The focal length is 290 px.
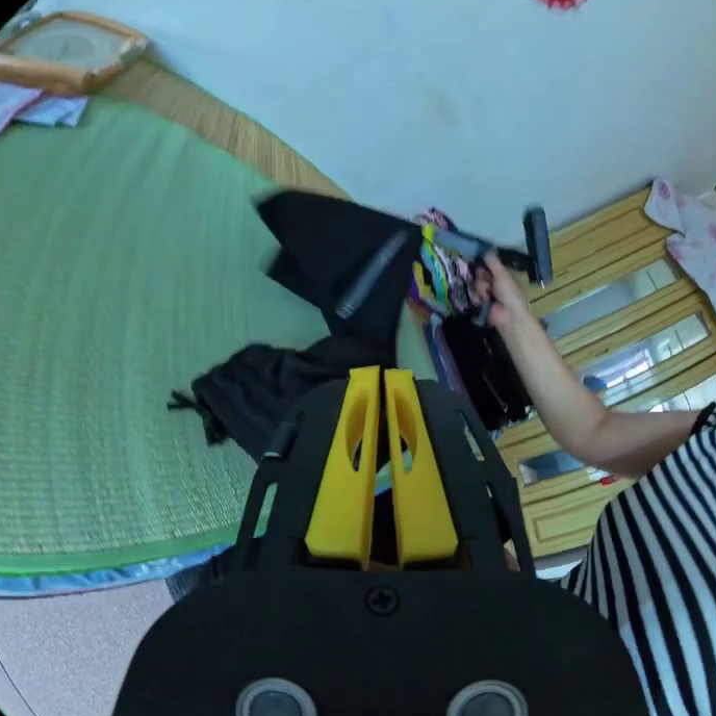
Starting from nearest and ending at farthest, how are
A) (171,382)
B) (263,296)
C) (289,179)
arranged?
1. (171,382)
2. (263,296)
3. (289,179)

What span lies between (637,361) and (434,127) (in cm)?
165.4

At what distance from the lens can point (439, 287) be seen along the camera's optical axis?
3.580ft

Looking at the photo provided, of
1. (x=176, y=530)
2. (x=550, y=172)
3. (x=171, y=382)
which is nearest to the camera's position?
(x=176, y=530)

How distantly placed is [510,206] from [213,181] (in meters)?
1.485

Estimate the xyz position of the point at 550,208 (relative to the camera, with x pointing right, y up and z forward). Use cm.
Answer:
(111.6, 92.0, 139.0)

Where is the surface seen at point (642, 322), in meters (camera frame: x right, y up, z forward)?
(1.657, 0.254, 1.203)

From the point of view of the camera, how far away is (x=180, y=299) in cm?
36.1

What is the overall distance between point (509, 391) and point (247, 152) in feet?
3.536

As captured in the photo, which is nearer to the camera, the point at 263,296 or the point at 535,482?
the point at 263,296

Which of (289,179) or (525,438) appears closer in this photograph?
(289,179)

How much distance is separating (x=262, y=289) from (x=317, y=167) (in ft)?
2.381

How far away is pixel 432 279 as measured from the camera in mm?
1093

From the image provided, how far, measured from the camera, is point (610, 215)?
1323 millimetres

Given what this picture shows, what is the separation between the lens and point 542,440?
1538 mm

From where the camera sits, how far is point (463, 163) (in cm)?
105.4

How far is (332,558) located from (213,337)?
0.386 meters

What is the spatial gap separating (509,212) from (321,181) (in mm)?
1093

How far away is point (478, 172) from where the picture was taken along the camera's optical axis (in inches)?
43.54

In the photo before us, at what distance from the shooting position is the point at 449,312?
1.289 m

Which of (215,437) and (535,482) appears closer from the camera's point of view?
(215,437)

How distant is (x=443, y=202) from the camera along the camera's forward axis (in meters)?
1.256

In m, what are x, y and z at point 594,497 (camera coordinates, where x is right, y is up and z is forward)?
(1.443, -0.837, 1.283)
